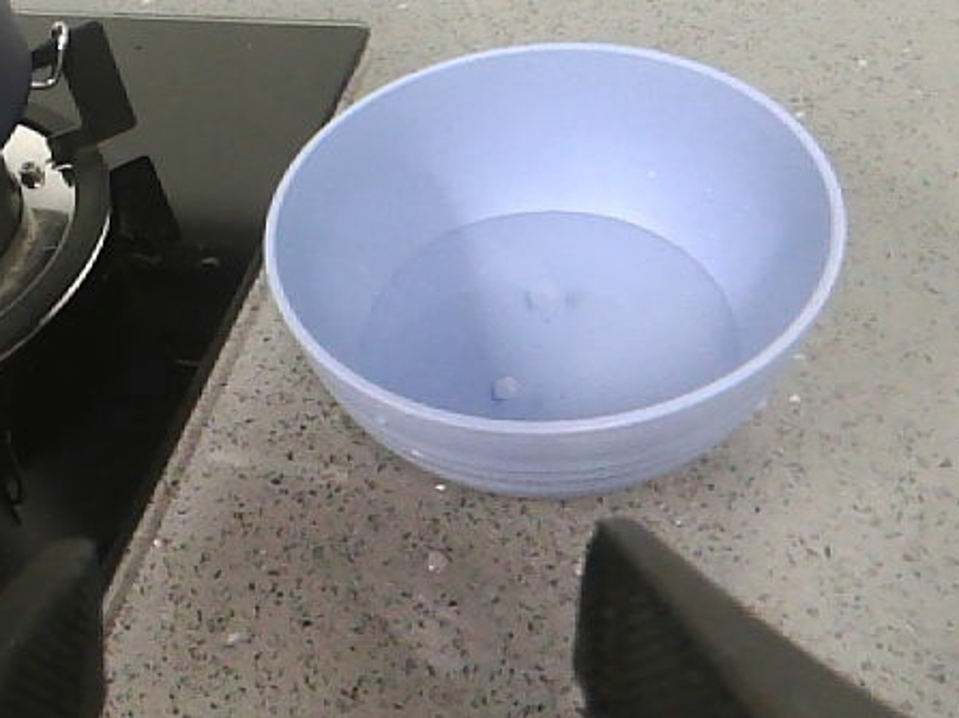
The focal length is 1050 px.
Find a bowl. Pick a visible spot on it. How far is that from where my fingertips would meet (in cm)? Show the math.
Where the fingertips would meet: pixel (351, 605), depth ≈ 11.7 cm
Bowl: pixel (554, 258), depth ≈ 34.5 cm
Ahead = object depth - fingertip depth = 34.5 - 11.7 = 22.8 cm
Right of the fingertips ≈ 6.8 cm
Down from the fingertips ≈ -5.2 cm
Total distance = sqrt(ahead^2 + right^2 + down^2) = sqrt(22.8^2 + 6.8^2 + (-5.2)^2) = 24.4 cm
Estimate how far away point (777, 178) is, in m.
0.284
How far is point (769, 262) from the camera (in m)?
0.285
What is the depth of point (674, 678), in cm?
8.9
